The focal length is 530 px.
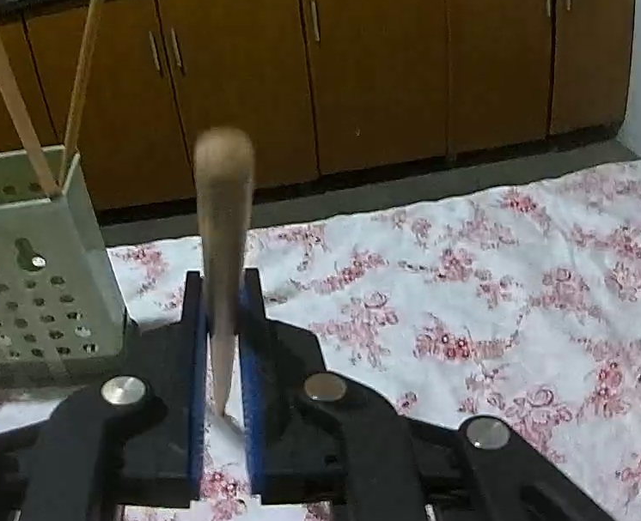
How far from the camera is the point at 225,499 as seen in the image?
0.26m

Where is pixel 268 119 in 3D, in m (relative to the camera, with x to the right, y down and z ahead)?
(-0.145, -0.399, 1.460)

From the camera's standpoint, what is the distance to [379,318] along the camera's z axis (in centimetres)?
36.0

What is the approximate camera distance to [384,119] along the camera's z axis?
60.10 inches

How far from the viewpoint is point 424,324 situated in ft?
1.16

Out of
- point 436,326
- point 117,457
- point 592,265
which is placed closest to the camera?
point 117,457

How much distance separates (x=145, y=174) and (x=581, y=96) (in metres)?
1.46

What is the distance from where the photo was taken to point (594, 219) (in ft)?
1.39

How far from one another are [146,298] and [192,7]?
43.21 inches

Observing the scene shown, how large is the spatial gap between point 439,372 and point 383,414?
0.25 meters

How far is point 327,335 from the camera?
351mm

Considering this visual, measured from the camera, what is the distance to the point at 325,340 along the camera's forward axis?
348mm

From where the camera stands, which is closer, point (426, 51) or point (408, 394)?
point (408, 394)

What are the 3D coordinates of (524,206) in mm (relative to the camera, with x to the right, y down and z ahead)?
(184, -41, 448)

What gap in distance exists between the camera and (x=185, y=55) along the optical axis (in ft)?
4.26

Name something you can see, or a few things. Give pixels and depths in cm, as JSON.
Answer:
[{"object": "holder", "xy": [6, 277], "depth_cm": 25.5}]

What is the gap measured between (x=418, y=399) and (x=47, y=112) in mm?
1400

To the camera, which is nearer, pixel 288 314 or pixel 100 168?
pixel 288 314
